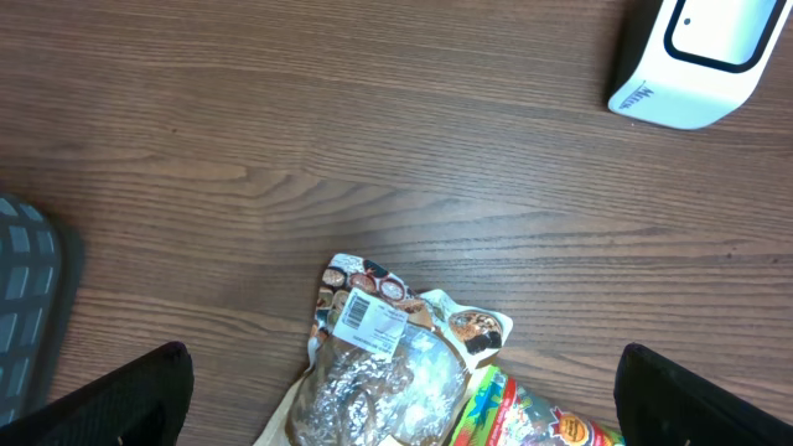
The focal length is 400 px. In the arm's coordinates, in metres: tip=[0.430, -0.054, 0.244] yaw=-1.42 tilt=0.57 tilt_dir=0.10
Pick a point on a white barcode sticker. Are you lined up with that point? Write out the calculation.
White barcode sticker: at (369, 326)
Going straight down, the gripper lands at: (388, 298)
Error right in the image ≈ -0.014 m
Error up in the image ≈ -0.021 m
Image right, in the arm's axes = (cos(yaw), sin(yaw)) = (cos(-1.42), sin(-1.42)) = (0.150, -0.989)
Image up, in the arm's axes = (-sin(yaw), cos(yaw)) = (0.989, 0.150)
Move = error right × image right + error up × image up = -0.014 × (0.150, -0.989) + (-0.021) × (0.989, 0.150) = (-0.023, 0.011) m
New position = tip + move = (0.430, -0.054) + (-0.023, 0.011) = (0.407, -0.043) m
Length of the move = √((-0.023)² + 0.011²) = 0.025 m
Lined up (within 0.02 m)? 0.025 ≥ 0.02, so no
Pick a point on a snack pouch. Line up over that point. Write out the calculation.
Snack pouch: at (403, 346)
Going straight down, the gripper lands at: (388, 298)
Error right in the image ≈ 0.011 m
Error up in the image ≈ -0.035 m
Image right, in the arm's axes = (cos(yaw), sin(yaw)) = (cos(-1.42), sin(-1.42)) = (0.150, -0.989)
Image up, in the arm's axes = (-sin(yaw), cos(yaw)) = (0.989, 0.150)
Move = error right × image right + error up × image up = 0.011 × (0.150, -0.989) + (-0.035) × (0.989, 0.150) = (-0.033, -0.016) m
New position = tip + move = (0.430, -0.054) + (-0.033, -0.016) = (0.397, -0.070) m
Length of the move = √((-0.033)² + (-0.016)²) = 0.037 m
Lined up before moving (within 0.02 m)? 0.037 ≥ 0.02, so no
